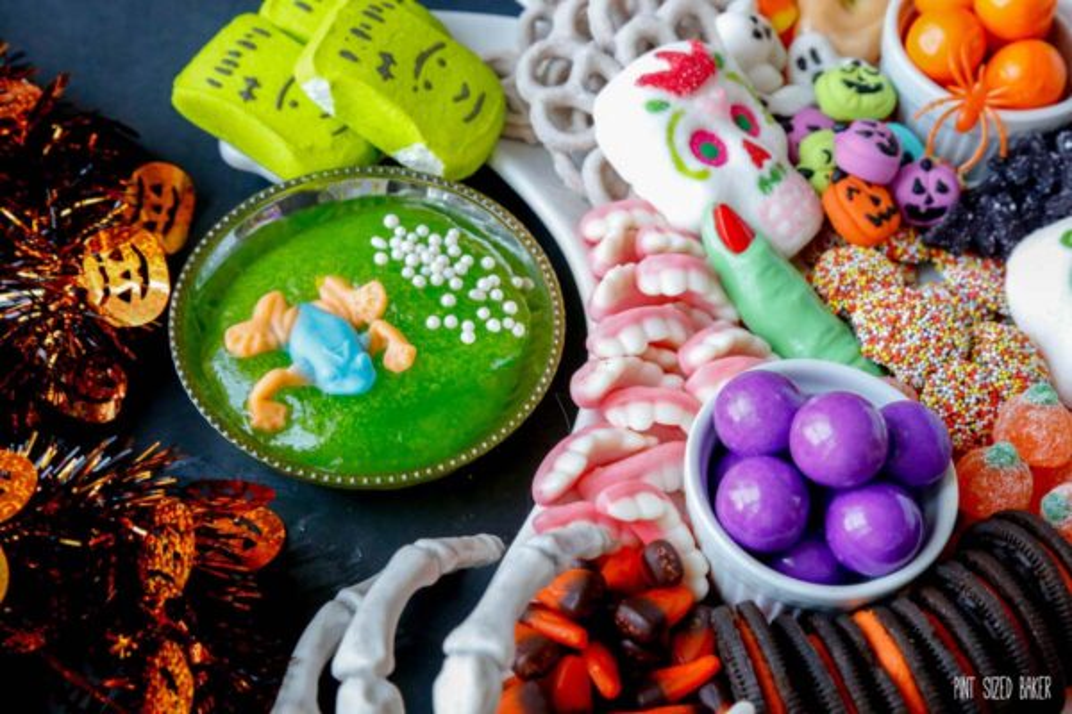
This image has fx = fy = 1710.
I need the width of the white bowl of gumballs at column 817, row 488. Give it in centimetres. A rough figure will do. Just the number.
7

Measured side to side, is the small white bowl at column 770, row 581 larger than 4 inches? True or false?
False

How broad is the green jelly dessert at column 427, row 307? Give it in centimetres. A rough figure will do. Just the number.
12

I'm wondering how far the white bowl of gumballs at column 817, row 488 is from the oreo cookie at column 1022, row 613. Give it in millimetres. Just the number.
61

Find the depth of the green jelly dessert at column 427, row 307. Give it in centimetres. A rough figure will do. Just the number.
55

